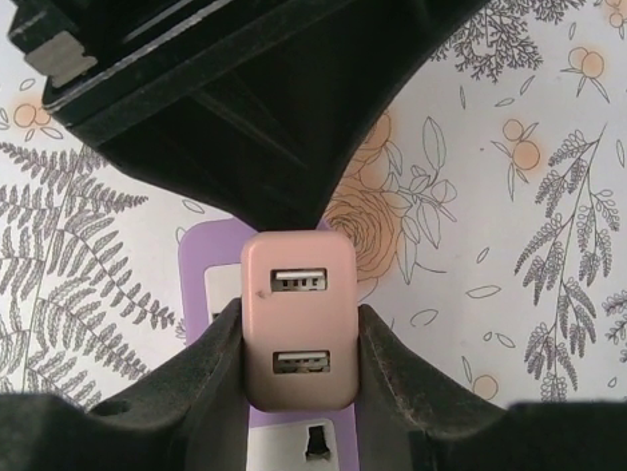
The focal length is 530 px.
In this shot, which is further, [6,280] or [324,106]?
[6,280]

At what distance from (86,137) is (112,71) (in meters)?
0.016

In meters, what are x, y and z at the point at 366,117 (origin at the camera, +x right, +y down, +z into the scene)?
(0.012, -0.026, 0.115)

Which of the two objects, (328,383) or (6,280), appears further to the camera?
(6,280)

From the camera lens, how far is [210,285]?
164 mm

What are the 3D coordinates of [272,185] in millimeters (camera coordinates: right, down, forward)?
(-10, -13, 133)

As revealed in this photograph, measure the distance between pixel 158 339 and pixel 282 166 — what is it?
3.65 inches

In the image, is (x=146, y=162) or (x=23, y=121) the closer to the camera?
(x=146, y=162)

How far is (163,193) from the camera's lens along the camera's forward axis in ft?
0.637

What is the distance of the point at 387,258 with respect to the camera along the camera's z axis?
196mm

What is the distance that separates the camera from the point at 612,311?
0.199 meters

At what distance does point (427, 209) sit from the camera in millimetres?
200

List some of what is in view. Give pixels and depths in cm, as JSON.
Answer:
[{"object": "pink plug", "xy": [298, 309], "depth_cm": 11.8}]

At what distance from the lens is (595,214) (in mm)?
203

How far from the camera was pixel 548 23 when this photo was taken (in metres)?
0.213

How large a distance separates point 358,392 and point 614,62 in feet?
0.647

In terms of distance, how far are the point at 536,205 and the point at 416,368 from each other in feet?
0.434

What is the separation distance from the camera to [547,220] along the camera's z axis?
20.2 centimetres
